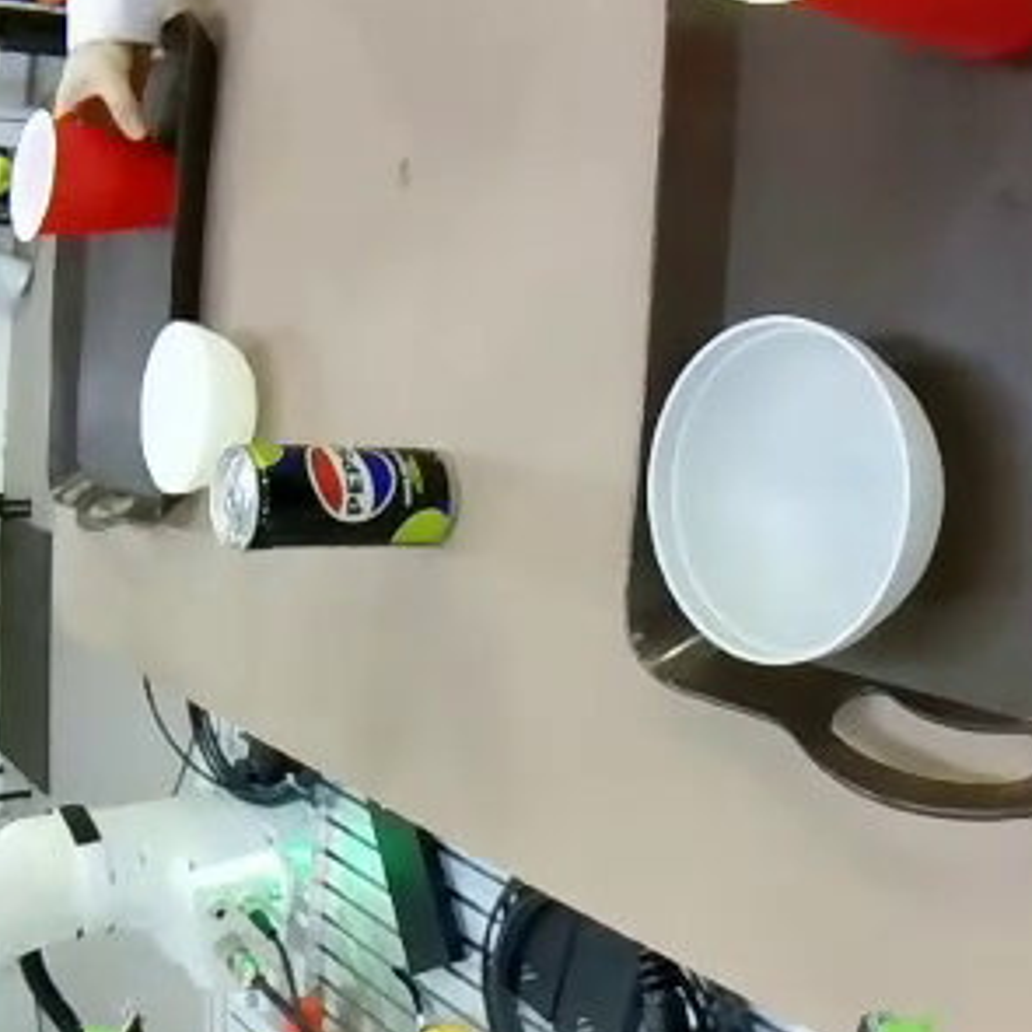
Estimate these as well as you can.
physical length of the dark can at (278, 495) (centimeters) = 12.1
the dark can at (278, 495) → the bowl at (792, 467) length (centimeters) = 24.4
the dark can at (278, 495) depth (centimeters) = 57.7
